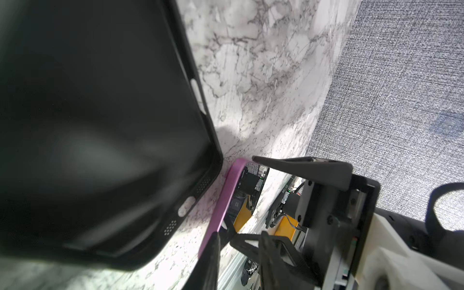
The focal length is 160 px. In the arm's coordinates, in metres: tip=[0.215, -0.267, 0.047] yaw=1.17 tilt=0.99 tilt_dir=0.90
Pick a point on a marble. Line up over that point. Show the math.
Marble: pixel (266, 47)
Going straight down, the gripper lands at: (191, 208)
Gap right in the image ~ 0.097 m
Gap up in the image ~ 0.076 m
Image right, in the arm's axes = (cos(yaw), sin(yaw)) = (cos(1.17), sin(1.17)) = (0.390, 0.921)
Image up, in the arm's axes = (-sin(yaw), cos(yaw)) = (-0.921, 0.390)
Move = gap right * image right + gap up * image up = 0.097 * (0.390, 0.921) + 0.076 * (-0.921, 0.390) = (-0.032, 0.119) m
Target = tip + move = (0.215, -0.267) + (-0.032, 0.119) = (0.183, -0.148) m
Length of the move = sqrt((-0.032)**2 + 0.119**2) = 0.123 m
Lined up already (within 0.02 m)? 0.123 >= 0.02, so no
